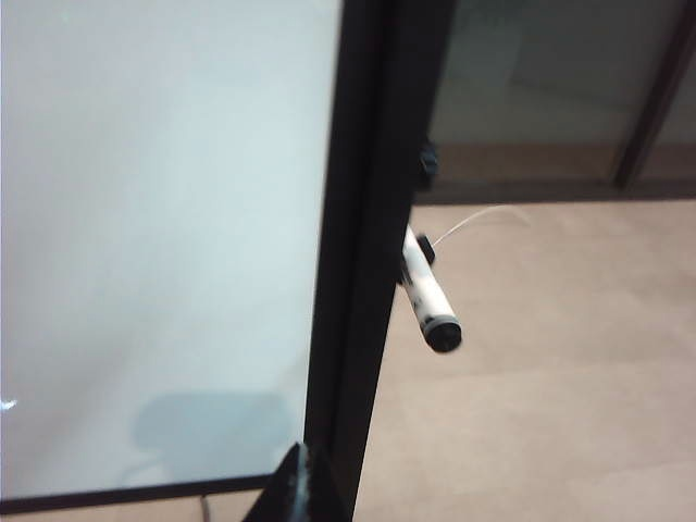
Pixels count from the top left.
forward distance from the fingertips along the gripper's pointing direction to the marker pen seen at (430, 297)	10.7 cm.
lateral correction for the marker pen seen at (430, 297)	Right.
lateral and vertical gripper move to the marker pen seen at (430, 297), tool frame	3.8 cm right and 4.0 cm down.
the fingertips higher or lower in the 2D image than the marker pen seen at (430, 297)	Lower.
